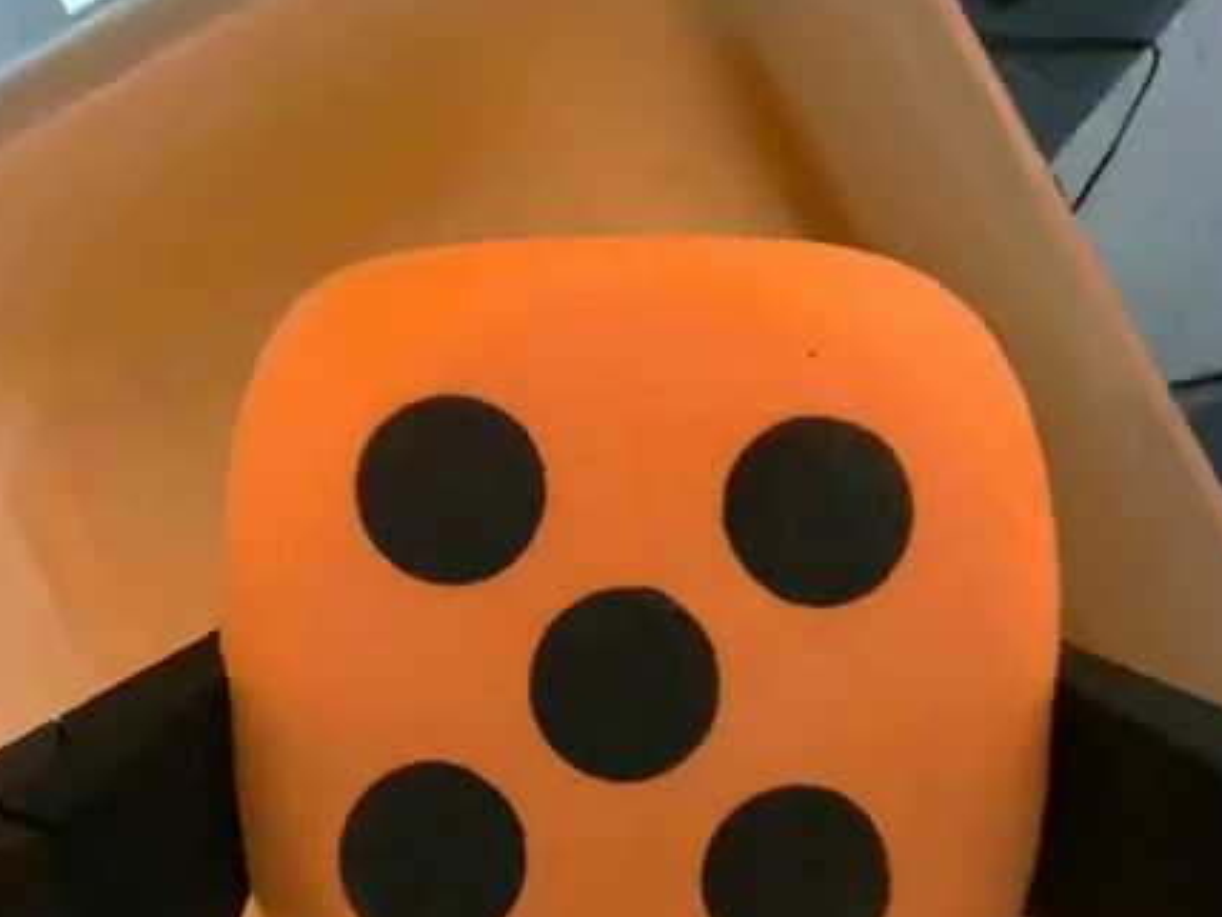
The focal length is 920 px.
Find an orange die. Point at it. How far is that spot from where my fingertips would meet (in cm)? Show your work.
Where the fingertips would meet: pixel (621, 645), depth ≈ 10.9 cm
Orange die: pixel (632, 612), depth ≈ 7.8 cm
Forward = object depth − fingertip depth = 7.8 − 10.9 = -3.1 cm
Right of the fingertips ≈ -0.2 cm
Down from the fingertips ≈ -0.8 cm
Total distance = √(forward² + right² + down²) = √((-3.1)² + (-0.2)² + (-0.8)²) = 3.2 cm
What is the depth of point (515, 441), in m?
0.079
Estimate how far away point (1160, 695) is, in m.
0.079
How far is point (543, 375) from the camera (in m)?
0.079
